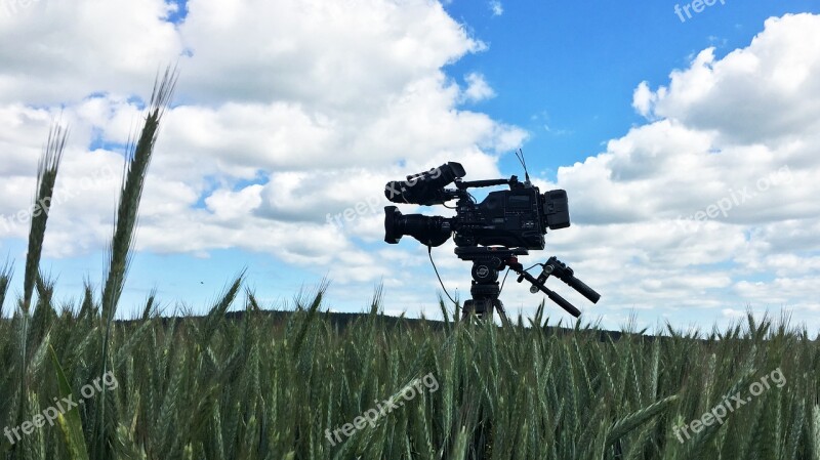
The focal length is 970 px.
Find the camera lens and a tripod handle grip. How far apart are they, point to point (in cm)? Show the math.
Camera lens: pixel (415, 227), depth ~ 312.7 cm
Tripod handle grip: pixel (551, 294), depth ~ 305.4 cm
Difference in the image plane ~ 47.6 cm
Depth difference = 312.7 - 305.4 = 7.3 cm
Straight-line distance = sqrt(difference in the image plane**2 + depth difference**2) = sqrt(47.6**2 + 7.3**2) = 48.2 cm
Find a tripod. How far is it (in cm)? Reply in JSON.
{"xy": [509, 259], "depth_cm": 305.5}
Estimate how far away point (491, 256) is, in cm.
304.2
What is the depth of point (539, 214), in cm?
307.1
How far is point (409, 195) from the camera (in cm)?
312.7
